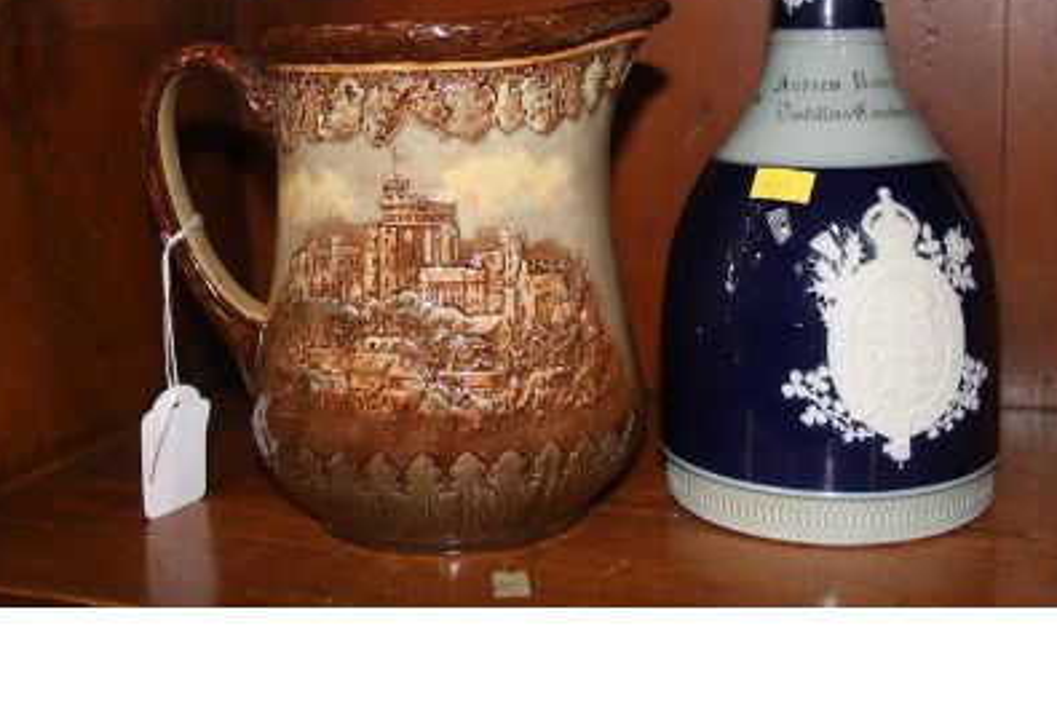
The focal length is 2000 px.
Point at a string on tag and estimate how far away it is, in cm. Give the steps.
Position in the image: (169, 325)
Edge pixels: (153, 480), (191, 218)
Apparent span = √((191 − 153)² + (480 − 218)²) = 265 px
Physical span ≈ 10.0 cm
Depth = focal length × physical span ÷ apparent span = 2000 × 10.0 ÷ 265 = 75.5 cm
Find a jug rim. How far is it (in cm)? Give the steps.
Position in the image: (464, 33)
Edge pixels: (255, 49), (667, 12)
Apparent span = √((667 − 255)² + (49 − 12)²) = 414 px
Physical span ≈ 13.7 cm
Depth = focal length × physical span ÷ apparent span = 2000 × 13.7 ÷ 414 = 66.2 cm
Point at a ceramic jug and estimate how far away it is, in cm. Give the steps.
Position in the image: (429, 269)
Edge pixels: (402, 22), (456, 547)
Apparent span = √((456 − 402)² + (547 − 22)²) = 528 px
Physical span ≈ 17.9 cm
Depth = focal length × physical span ÷ apparent span = 2000 × 17.9 ÷ 528 = 67.8 cm
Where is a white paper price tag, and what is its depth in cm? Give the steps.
Position in the image: (175, 451)
Edge pixels: (161, 515), (185, 386)
Apparent span = √((185 − 161)² + (515 − 386)²) = 131 px
Physical span ≈ 4.9 cm
Depth = focal length × physical span ÷ apparent span = 2000 × 4.9 ÷ 131 = 74.8 cm
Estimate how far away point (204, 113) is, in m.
0.878
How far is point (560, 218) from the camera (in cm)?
68.8
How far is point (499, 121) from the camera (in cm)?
67.3
